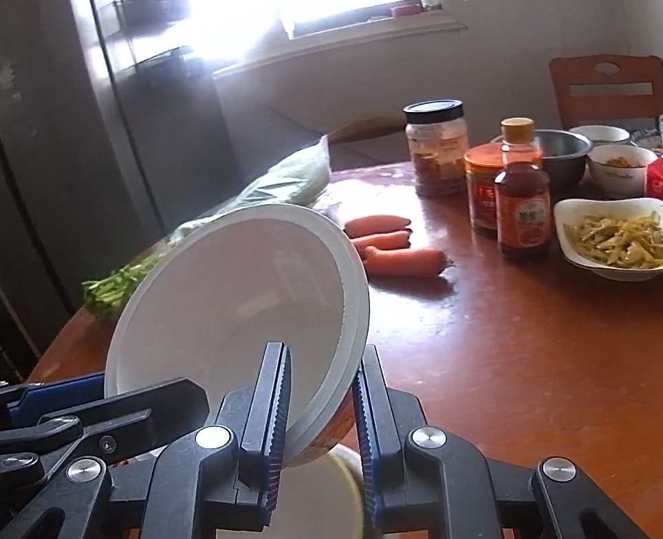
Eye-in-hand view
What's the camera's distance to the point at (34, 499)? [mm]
Around 56 mm
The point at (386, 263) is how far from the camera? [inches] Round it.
Around 18 in
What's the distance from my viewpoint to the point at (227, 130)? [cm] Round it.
Around 149 cm
